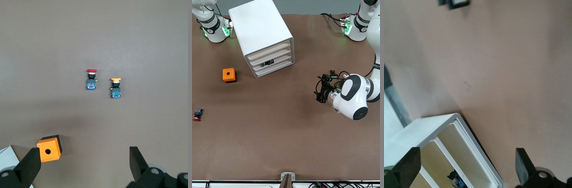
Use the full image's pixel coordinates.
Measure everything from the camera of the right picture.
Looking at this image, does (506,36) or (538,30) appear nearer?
(538,30)

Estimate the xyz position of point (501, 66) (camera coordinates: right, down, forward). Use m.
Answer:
(0.039, -0.046, 0.269)

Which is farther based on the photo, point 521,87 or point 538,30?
point 521,87

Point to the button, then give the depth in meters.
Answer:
(457,181), 0.414 meters

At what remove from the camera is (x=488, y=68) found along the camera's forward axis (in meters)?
0.292

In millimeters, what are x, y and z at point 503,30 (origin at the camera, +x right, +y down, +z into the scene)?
(37, -91, 233)

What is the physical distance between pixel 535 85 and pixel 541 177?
0.163 m

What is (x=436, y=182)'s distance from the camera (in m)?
0.373

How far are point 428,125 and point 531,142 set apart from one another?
29.3cm

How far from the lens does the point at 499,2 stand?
0.215m

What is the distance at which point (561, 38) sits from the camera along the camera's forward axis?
18.8cm

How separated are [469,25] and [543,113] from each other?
7.41 inches

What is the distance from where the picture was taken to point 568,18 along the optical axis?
174 millimetres

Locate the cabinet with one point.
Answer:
(427, 127)

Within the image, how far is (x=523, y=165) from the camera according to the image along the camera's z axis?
12.5 centimetres

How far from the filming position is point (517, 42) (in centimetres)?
22.8

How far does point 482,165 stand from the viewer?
1.529ft

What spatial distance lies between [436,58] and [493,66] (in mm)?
172

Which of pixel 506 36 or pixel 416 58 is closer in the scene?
pixel 506 36
